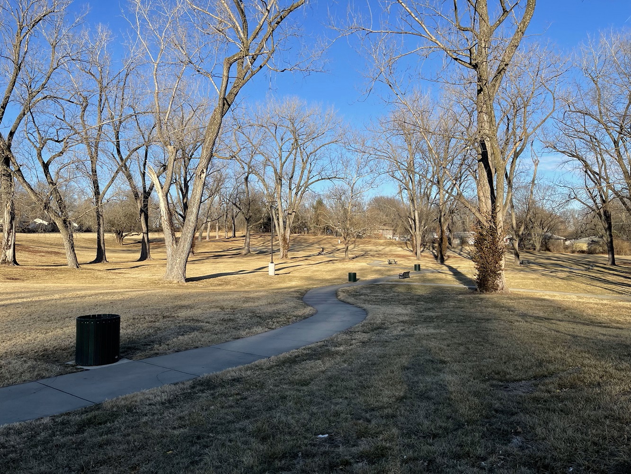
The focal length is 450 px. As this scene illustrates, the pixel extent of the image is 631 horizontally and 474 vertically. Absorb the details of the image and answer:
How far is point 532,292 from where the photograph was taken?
1898cm

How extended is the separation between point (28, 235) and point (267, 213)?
3254 centimetres

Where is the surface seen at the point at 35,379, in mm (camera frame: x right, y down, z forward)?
(-3794, 1929, 6152)

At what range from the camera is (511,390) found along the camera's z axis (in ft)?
17.1

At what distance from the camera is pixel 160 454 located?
12.5 feet

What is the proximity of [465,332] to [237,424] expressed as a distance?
6.11 m

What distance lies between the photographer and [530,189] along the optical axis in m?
46.9

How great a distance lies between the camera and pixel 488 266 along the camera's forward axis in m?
17.3

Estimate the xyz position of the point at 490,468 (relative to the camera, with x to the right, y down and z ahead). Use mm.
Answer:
(1318, 1742, 3424)

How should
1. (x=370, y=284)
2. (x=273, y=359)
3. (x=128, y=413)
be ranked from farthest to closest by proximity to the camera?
(x=370, y=284)
(x=273, y=359)
(x=128, y=413)

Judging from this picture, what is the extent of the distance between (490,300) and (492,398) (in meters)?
11.4

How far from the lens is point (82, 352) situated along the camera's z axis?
6992mm

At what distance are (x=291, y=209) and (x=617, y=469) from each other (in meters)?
39.5

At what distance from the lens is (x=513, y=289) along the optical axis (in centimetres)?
2038

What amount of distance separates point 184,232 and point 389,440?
19.1m

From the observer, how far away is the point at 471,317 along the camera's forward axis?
11.5 metres

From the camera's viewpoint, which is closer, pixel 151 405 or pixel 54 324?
pixel 151 405

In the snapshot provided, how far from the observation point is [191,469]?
3521 mm

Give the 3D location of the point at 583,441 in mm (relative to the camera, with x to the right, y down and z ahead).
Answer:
(2197, 1671, 3719)

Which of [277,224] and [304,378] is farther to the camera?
[277,224]

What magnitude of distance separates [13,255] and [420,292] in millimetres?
23114

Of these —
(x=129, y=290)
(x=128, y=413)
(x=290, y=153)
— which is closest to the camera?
(x=128, y=413)

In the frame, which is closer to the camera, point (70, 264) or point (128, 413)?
point (128, 413)
